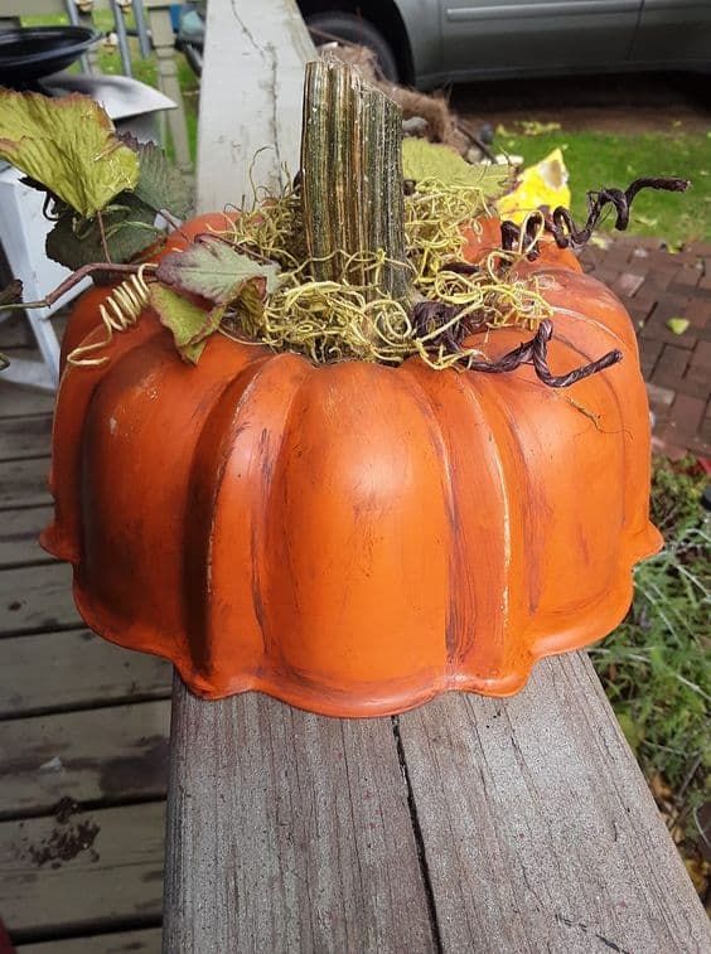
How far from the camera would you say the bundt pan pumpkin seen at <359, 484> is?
Roughly 0.525 m from the viewpoint.

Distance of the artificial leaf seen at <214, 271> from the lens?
The depth is 0.539 m.

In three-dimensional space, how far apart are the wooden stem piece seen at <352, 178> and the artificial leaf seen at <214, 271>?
About 0.071 m apart.

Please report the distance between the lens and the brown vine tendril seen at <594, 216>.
I'd estimate 0.624 m.

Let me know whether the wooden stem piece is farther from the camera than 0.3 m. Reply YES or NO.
YES.

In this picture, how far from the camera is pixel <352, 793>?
The camera is 0.547 m from pixel <352, 793>.

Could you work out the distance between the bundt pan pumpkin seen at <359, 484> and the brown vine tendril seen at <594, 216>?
I'd say 0.195 m.

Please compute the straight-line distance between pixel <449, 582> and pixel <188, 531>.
approx 0.112 m

